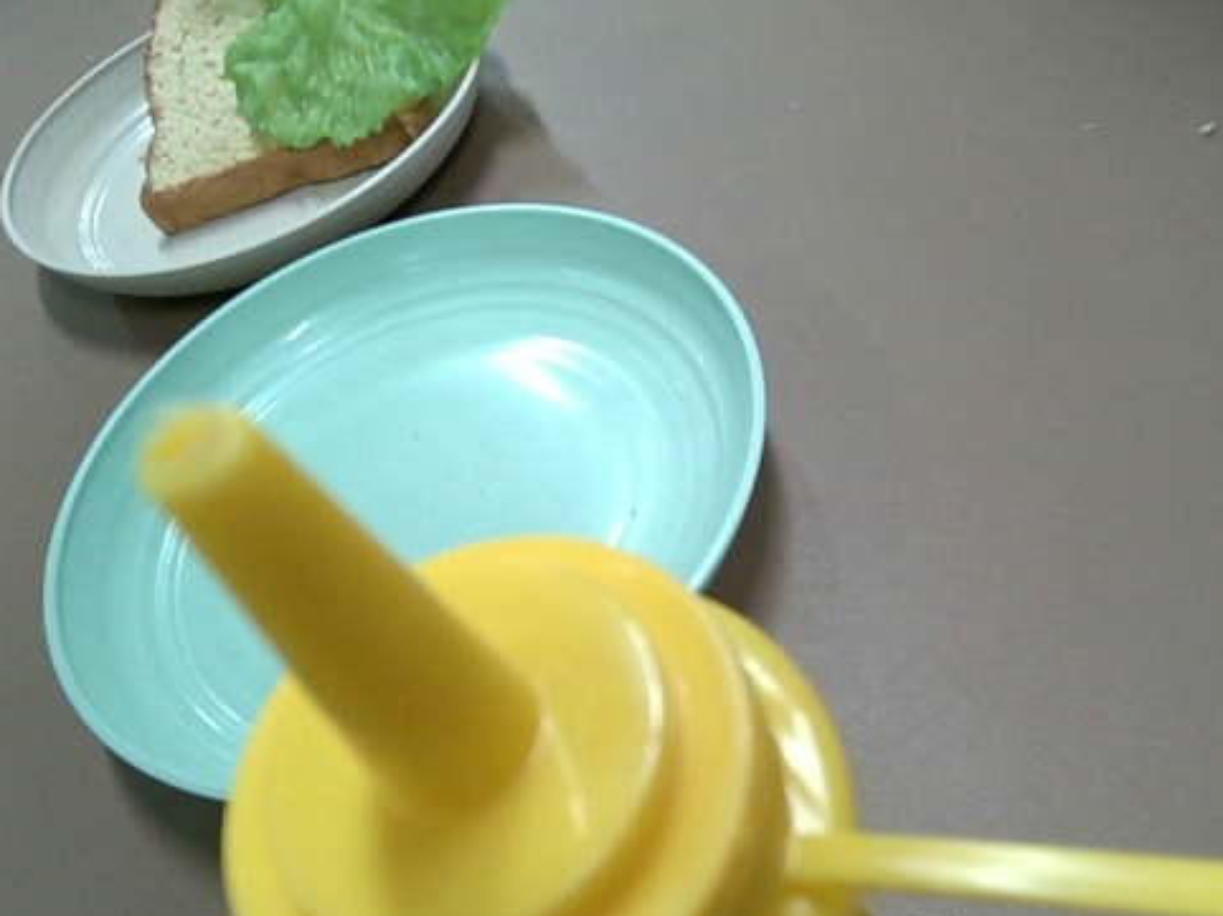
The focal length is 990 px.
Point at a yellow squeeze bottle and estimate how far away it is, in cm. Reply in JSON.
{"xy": [534, 775], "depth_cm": 6.2}
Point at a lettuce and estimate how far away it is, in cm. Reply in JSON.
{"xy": [346, 49], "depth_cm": 36.4}
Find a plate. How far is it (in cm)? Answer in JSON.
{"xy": [506, 369], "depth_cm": 29.9}
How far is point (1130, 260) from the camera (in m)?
0.283
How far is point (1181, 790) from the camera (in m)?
0.200
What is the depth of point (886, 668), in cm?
22.8
